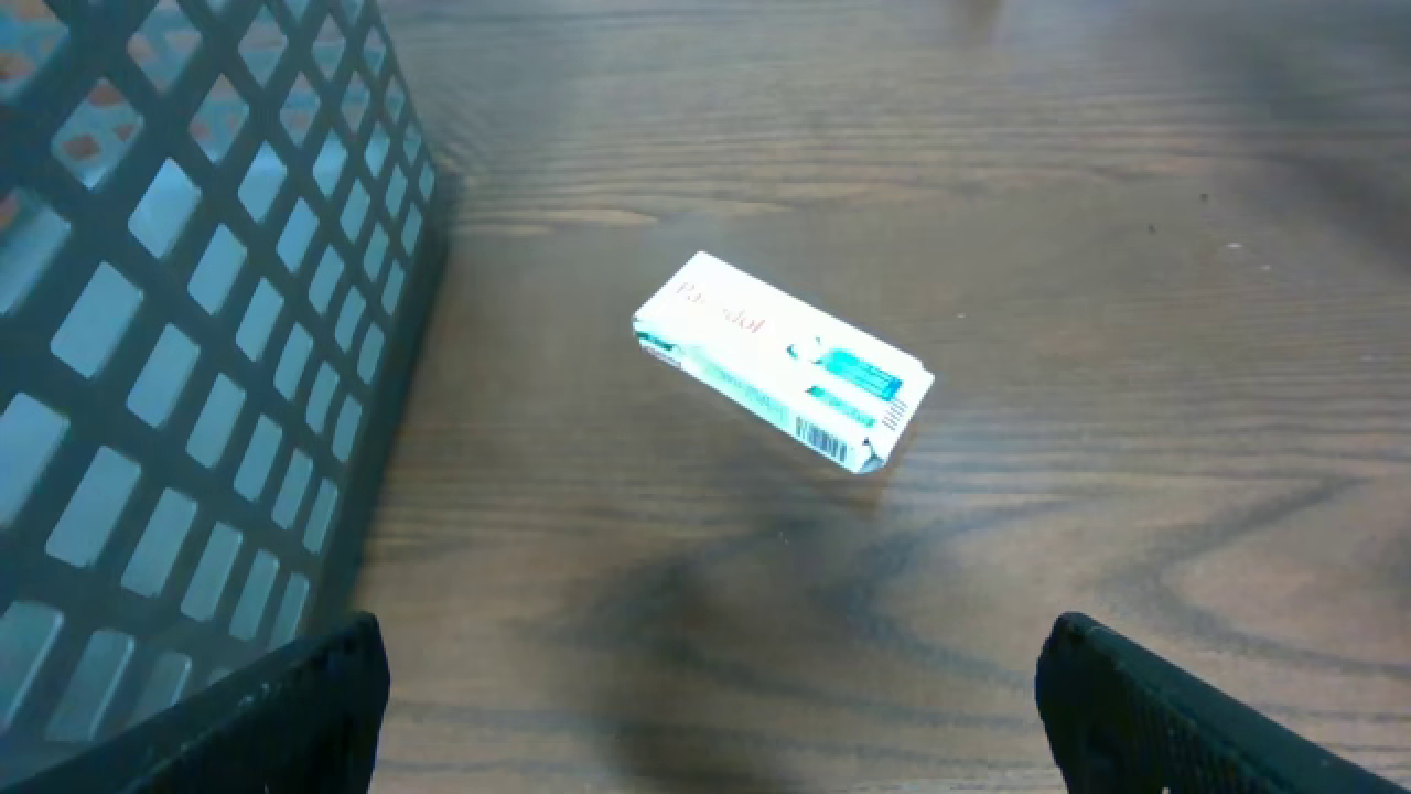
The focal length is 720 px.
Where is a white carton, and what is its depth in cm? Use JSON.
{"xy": [825, 382], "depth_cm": 30.1}
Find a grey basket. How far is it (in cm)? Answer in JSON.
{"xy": [223, 250], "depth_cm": 20.4}
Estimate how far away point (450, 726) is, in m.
0.27
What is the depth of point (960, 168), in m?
0.40
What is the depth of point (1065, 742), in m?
0.09
